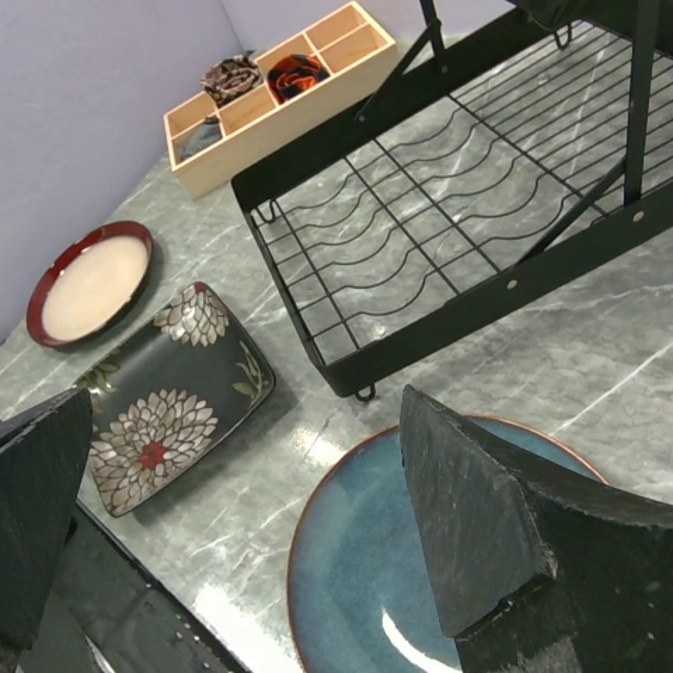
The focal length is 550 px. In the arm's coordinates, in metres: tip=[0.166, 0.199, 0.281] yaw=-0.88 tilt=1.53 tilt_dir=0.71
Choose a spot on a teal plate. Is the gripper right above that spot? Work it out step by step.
Teal plate: at (361, 606)
Going straight down, the gripper lands at: (456, 601)
Gap right in the image ≈ -0.058 m
Gap up in the image ≈ 0.000 m
Image right, in the arm's axes = (cos(yaw), sin(yaw)) = (cos(-0.88), sin(-0.88)) = (0.637, -0.771)
Image up, in the arm's axes = (-sin(yaw), cos(yaw)) = (0.771, 0.637)
Move = gap right × image right + gap up × image up = -0.058 × (0.637, -0.771) + 0.000 × (0.771, 0.637) = (-0.037, 0.045) m
Target = tip + move = (0.166, 0.199) + (-0.037, 0.045) = (0.129, 0.244) m
Length of the move = √((-0.037)² + 0.045²) = 0.058 m
Lined up (within 0.02 m)? 0.058 ≥ 0.02, so no
